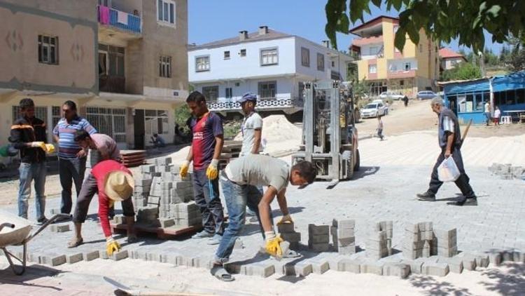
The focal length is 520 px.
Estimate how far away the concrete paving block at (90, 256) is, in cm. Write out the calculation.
Edges: (83, 257), (99, 253)
Real span ≈ 19.5 cm
Span in the image = √((99 - 83)² + (257 - 253)²) = 16 px
Distance from the camera = focal length × real span / span in the image = 520 × 19.5 / 16 = 633.8 cm
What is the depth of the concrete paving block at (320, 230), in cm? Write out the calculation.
Edges: (308, 229), (329, 230)
Real span ≈ 24.4 cm
Span in the image = √((329 - 308)² + (230 - 229)²) = 21 px
Distance from the camera = focal length × real span / span in the image = 520 × 24.4 / 21 = 604.2 cm
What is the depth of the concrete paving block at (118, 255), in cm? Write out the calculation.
Edges: (109, 258), (128, 252)
Real span ≈ 22.2 cm
Span in the image = √((128 - 109)² + (258 - 252)²) = 20 px
Distance from the camera = focal length × real span / span in the image = 520 × 22.2 / 20 = 577.2 cm
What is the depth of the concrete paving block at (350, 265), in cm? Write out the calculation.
Edges: (337, 264), (360, 266)
Real span ≈ 23.9 cm
Span in the image = √((360 - 337)² + (266 - 264)²) = 23 px
Distance from the camera = focal length × real span / span in the image = 520 × 23.9 / 23 = 540.3 cm
